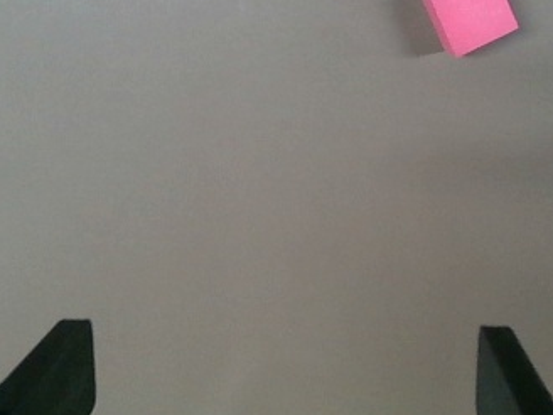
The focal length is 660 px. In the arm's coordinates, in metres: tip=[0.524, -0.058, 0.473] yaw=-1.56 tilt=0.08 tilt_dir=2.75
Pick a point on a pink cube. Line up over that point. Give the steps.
Pink cube: at (472, 10)
Going straight down, the gripper lands at: (332, 100)
Gap right in the image ≈ 0.124 m
Gap up in the image ≈ 0.084 m
Image right, in the arm's axes = (cos(yaw), sin(yaw)) = (cos(-1.56), sin(-1.56)) = (0.011, -1.000)
Image up, in the arm's axes = (-sin(yaw), cos(yaw)) = (1.000, 0.011)
Move = gap right * image right + gap up * image up = 0.124 * (0.011, -1.000) + 0.084 * (1.000, 0.011) = (0.085, -0.123) m
Target = tip + move = (0.524, -0.058) + (0.085, -0.123) = (0.609, -0.181) m
Distance to move = sqrt(0.085^2 + (-0.123)^2) = 0.150 m
Lined up already (within 0.02 m)? 0.150 >= 0.02, so no
